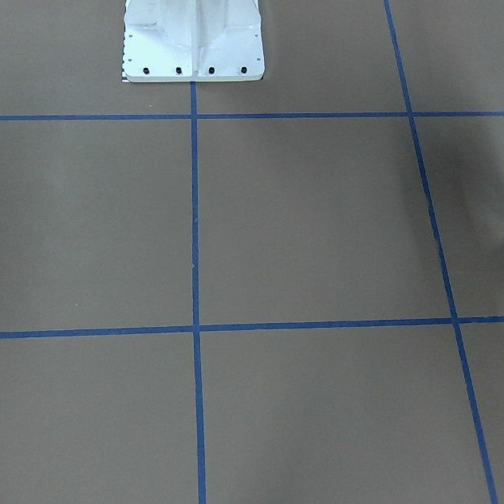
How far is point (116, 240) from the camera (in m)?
0.89
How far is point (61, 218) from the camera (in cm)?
89.9
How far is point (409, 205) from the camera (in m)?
0.94
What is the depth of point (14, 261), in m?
0.87
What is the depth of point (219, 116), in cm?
100.6
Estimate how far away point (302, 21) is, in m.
1.11
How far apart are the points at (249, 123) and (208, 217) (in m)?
0.21
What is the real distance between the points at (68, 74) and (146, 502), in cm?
75.0
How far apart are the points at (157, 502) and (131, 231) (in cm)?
40.9
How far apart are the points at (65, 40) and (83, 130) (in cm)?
22.0
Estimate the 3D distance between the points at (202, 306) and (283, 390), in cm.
17.5
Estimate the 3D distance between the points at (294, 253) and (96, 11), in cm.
64.0
